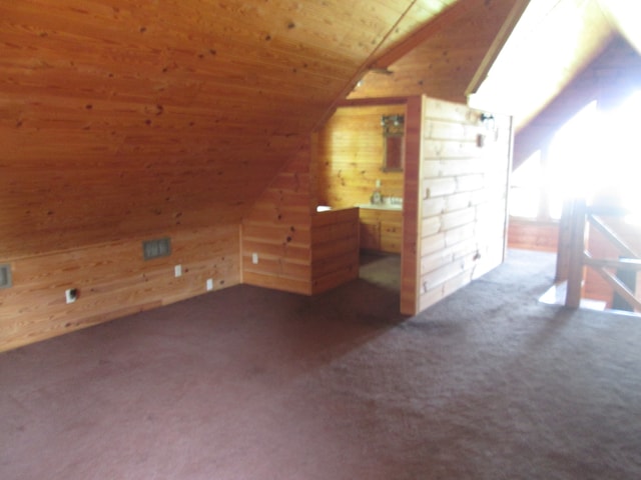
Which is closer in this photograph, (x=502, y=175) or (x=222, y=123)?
(x=222, y=123)

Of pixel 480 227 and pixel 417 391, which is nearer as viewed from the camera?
pixel 417 391

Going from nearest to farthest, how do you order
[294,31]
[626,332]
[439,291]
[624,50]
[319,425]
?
[319,425]
[294,31]
[626,332]
[439,291]
[624,50]

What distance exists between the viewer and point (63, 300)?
3.97 m

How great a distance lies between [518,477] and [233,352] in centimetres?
202

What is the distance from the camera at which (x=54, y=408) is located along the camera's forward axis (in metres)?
2.87

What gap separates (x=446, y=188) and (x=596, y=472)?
9.64 ft

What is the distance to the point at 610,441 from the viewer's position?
2547 mm

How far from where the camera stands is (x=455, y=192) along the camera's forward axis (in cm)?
505

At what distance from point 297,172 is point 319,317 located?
1411 mm

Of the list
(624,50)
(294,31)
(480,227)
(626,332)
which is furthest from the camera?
(624,50)

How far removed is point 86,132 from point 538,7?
13.0ft

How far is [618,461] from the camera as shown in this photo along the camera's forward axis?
238cm

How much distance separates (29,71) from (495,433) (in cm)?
283

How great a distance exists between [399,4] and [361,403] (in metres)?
2.80

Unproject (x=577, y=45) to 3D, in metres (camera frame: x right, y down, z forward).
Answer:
(3.18, -2.41, 6.51)

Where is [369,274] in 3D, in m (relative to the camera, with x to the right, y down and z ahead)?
(0.55, 0.39, 5.93)

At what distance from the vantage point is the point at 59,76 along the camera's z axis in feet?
8.40

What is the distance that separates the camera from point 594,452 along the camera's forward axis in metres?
2.45

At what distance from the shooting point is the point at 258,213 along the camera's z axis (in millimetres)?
5309

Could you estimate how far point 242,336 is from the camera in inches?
156

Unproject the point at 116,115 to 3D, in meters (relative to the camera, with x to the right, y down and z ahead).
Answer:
(-1.18, -0.72, 3.04)

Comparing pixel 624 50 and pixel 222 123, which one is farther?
pixel 624 50
